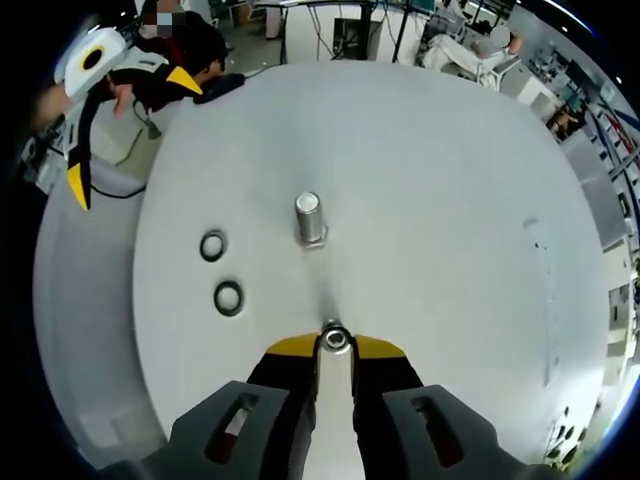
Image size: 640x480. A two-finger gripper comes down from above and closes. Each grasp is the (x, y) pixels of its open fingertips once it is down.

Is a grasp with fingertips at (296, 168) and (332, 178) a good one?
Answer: No

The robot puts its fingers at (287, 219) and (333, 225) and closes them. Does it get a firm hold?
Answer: Yes

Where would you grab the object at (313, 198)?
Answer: [[286, 225], [334, 220]]

